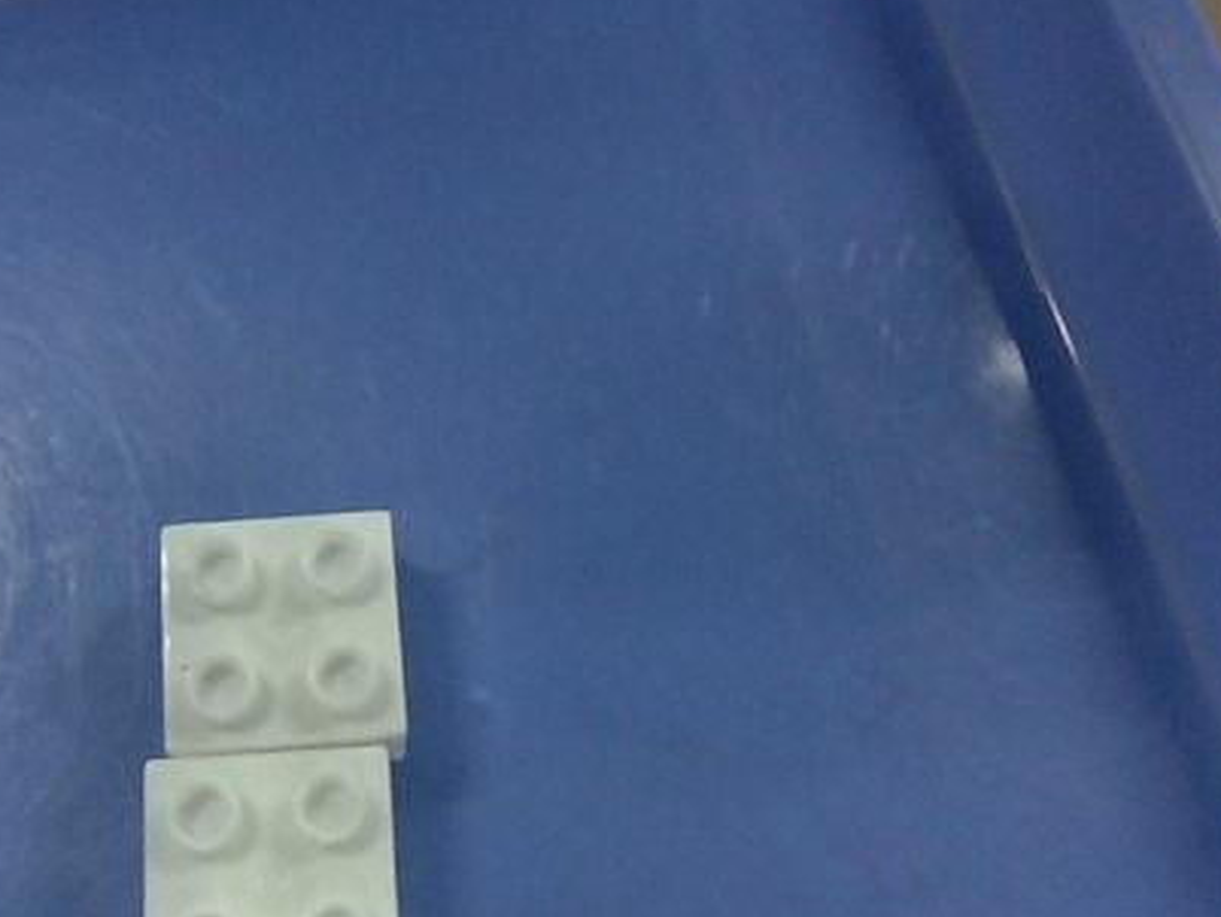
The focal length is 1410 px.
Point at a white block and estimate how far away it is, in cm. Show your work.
Pixel: (271, 845)
Opposite edges: (147, 888), (393, 875)
Span in pixels = √((393 - 147)² + (888 - 875)²) = 246 px
Real span ≈ 3.1 cm
Depth = focal length · real span / span in pixels = 1410 · 3.1 / 246 = 17.8 cm
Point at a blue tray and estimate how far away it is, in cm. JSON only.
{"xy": [730, 198], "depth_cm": 23.9}
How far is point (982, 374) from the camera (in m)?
0.230
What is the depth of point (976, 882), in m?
0.201
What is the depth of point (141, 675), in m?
0.207
